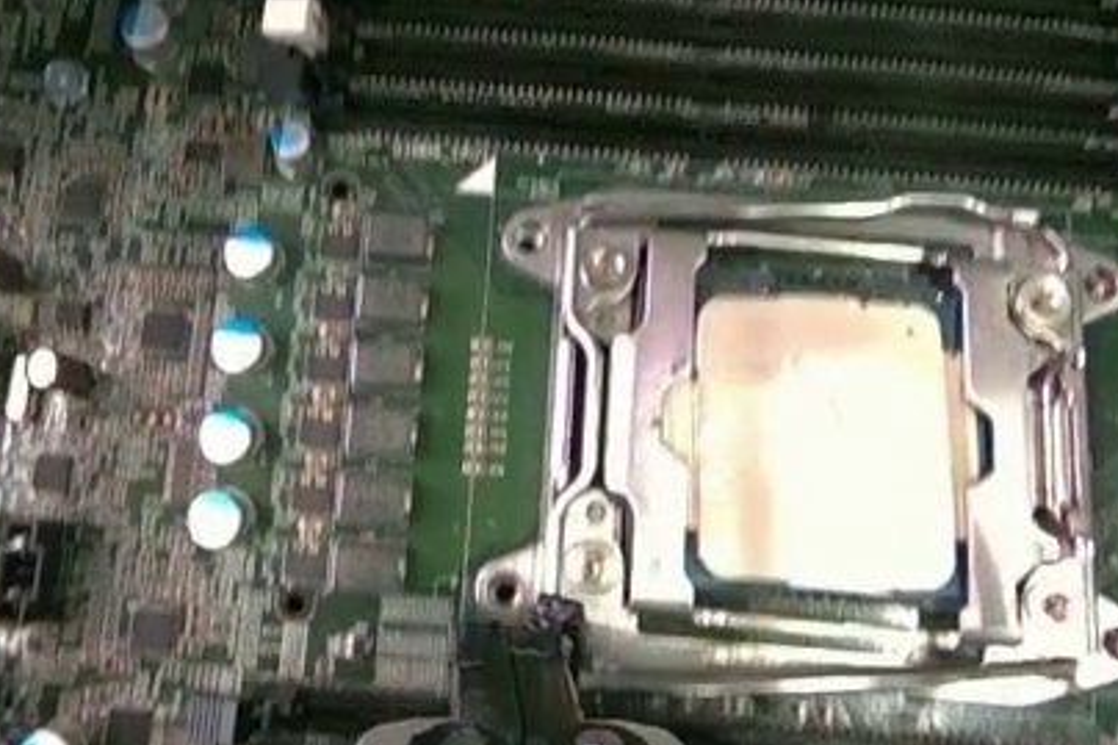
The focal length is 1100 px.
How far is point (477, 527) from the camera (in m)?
0.172
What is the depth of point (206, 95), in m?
0.190
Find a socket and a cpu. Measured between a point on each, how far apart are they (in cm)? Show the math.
Socket: at (809, 649), depth: about 16.5 cm
Cpu: at (820, 436), depth: about 16.7 cm
Offset in the image plane: about 3.2 cm
Depth offset = 16.7 - 16.5 = 0.2 cm
Straight-line distance = sqrt(offset in the image plane^2 + depth offset^2) = sqrt(3.2^2 + 0.2^2) = 3.2 cm
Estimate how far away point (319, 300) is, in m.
0.181
